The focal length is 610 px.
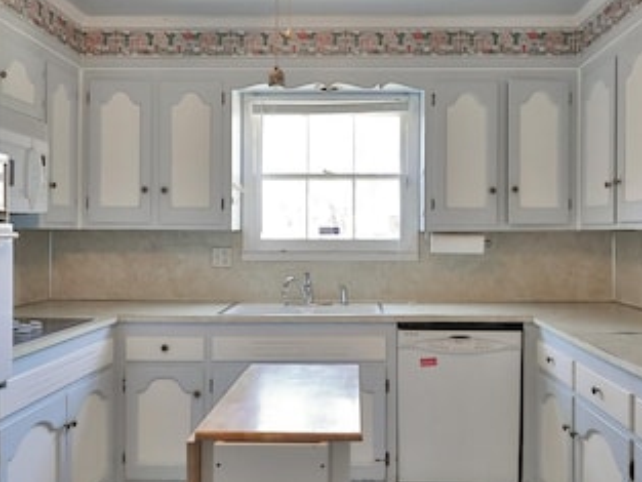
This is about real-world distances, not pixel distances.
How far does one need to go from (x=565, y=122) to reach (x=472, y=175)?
0.57 meters

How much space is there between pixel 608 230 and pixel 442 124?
3.39ft

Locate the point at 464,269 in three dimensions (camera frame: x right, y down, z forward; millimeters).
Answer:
(835, 163, 3500)

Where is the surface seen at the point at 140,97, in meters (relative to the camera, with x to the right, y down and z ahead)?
(-0.96, -0.78, 3.36)

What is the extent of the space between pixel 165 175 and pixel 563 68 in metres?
2.22

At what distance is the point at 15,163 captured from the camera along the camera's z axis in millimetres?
2650

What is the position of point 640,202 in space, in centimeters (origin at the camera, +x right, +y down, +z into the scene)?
(134, -16, 248)

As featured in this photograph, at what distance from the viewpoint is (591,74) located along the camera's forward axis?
301 centimetres

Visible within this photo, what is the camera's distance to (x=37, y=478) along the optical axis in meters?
2.38

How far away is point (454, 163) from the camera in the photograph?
3.25 meters

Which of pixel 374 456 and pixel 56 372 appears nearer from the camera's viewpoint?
pixel 56 372

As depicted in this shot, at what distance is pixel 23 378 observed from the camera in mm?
2244

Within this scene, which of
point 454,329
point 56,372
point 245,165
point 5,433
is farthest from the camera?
point 245,165

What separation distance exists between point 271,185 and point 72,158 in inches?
42.4

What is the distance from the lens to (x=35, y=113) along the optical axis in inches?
115

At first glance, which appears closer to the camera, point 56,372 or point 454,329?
point 56,372

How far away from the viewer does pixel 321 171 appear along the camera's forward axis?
364 cm

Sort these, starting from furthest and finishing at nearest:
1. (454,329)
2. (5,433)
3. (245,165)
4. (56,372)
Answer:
(245,165)
(454,329)
(56,372)
(5,433)

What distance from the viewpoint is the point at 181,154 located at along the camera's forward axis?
3355mm

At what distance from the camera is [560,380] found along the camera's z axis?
2556 millimetres

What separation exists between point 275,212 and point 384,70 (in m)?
1.03

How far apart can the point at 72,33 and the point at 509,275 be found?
2729 millimetres

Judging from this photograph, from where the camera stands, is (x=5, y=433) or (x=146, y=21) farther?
(x=146, y=21)
